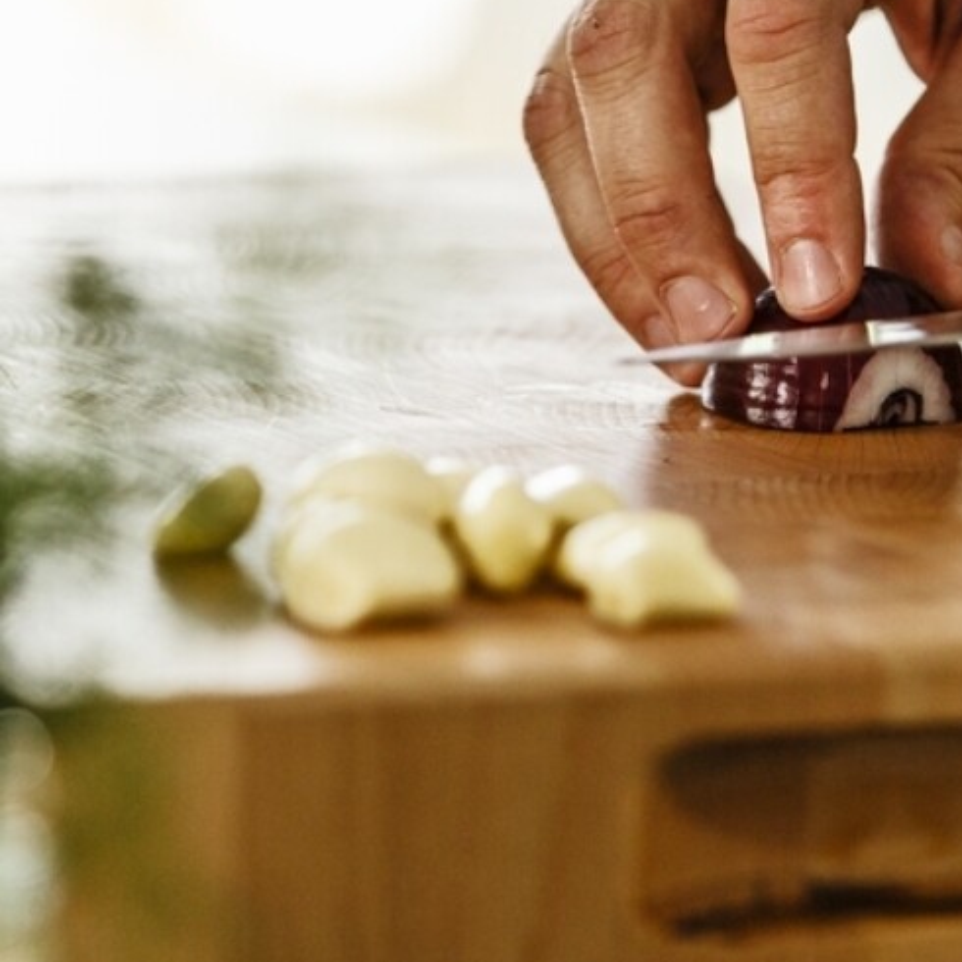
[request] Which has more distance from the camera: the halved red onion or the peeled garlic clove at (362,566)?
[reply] I'd go with the halved red onion.
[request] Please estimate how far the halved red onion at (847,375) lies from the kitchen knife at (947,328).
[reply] Around 4 cm, point to point.
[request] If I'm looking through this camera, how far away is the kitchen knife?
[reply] Approximately 82 cm.
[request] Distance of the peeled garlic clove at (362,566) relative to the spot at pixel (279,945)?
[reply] Around 7 cm, point to point.
